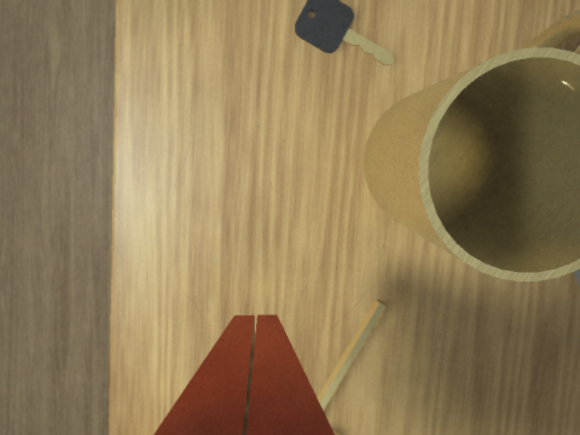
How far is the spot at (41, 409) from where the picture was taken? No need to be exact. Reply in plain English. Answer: Close to 92cm.
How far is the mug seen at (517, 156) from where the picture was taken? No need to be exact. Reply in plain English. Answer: Close to 24cm.
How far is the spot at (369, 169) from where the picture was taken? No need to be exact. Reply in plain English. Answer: Close to 25cm.
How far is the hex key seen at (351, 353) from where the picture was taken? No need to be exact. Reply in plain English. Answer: Close to 27cm.
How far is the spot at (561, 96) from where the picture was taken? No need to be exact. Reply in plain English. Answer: Close to 18cm.
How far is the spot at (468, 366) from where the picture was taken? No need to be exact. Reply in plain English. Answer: Close to 28cm.
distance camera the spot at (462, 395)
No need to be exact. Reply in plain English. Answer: 28cm.
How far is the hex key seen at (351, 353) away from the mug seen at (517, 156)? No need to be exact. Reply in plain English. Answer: About 13cm.
